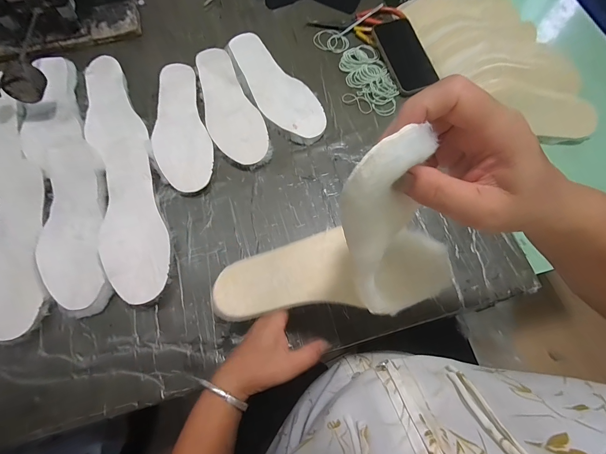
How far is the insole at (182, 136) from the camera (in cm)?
51.7
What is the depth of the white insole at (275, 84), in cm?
54.8
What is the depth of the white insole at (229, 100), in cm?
53.5
